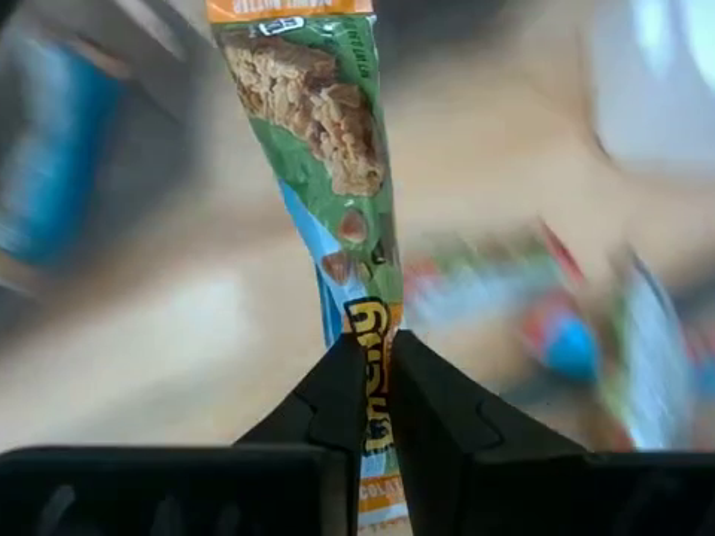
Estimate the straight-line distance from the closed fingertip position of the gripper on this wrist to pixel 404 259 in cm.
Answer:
16.9

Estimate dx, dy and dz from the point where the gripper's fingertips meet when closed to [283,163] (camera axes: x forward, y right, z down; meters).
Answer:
(-0.005, -0.021, -0.043)

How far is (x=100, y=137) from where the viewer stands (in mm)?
238

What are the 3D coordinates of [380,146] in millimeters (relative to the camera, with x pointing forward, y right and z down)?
(104, 5, -26)

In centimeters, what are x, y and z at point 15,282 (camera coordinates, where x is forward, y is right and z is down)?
(20.8, -15.3, 0.6)

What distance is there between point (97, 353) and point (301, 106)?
7.40 inches

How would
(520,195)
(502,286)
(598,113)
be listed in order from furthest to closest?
(598,113), (520,195), (502,286)

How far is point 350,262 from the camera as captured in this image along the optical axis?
0.336 ft

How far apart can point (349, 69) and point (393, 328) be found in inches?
2.19

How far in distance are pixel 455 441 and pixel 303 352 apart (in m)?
0.195

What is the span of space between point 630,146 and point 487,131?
0.096 metres

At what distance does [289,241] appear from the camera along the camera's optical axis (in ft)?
0.865

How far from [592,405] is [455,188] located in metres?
0.147

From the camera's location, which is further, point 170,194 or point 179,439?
point 170,194

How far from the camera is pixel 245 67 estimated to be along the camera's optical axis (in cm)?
10.4

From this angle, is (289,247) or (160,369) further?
(289,247)

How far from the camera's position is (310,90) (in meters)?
0.103

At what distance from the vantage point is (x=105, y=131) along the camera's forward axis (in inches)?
9.49

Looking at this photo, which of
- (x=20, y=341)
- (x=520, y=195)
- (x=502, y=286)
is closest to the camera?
(x=20, y=341)

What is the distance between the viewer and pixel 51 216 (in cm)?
21.3

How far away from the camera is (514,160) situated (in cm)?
30.7

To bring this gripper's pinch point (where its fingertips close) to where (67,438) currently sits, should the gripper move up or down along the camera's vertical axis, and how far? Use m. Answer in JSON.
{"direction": "down", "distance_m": 0.060}

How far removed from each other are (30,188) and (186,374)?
4.44 inches

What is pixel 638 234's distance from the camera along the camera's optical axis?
0.312m

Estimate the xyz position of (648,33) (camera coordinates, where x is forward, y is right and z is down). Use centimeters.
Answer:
(35.0, 20.6, -16.6)

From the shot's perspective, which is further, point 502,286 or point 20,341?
point 502,286

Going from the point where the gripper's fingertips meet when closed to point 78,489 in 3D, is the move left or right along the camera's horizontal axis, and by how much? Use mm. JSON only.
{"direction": "left", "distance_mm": 25}
